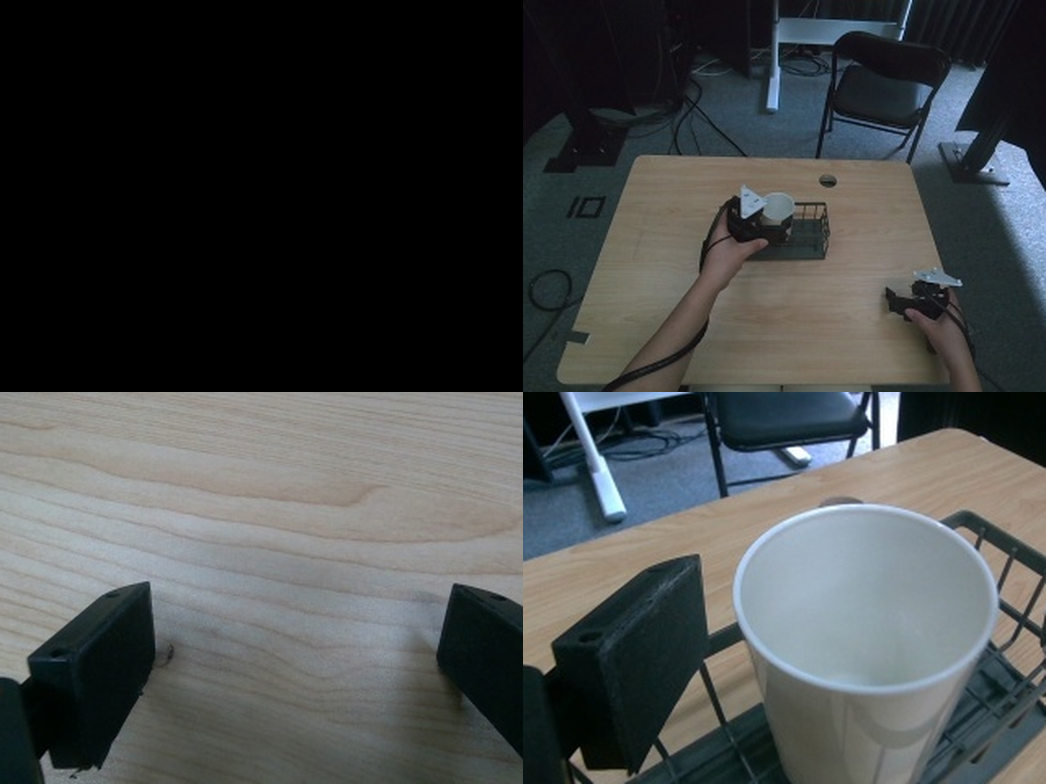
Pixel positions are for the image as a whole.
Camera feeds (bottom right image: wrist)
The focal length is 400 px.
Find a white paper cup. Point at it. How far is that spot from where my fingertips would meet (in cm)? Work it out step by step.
Where the fingertips would meet: pixel (874, 588), depth ≈ 11.2 cm
White paper cup: pixel (866, 621), depth ≈ 16.1 cm
Forward = object depth − fingertip depth = 16.1 − 11.2 = 4.9 cm
Right of the fingertips ≈ 0.2 cm
Down from the fingertips ≈ 1.6 cm
Distance = √(forward² + right² + down²) = √(4.9² + 0.2² + 1.6²) = 5.2 cm
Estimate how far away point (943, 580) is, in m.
0.13
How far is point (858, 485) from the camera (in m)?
0.43
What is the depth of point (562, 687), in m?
0.06
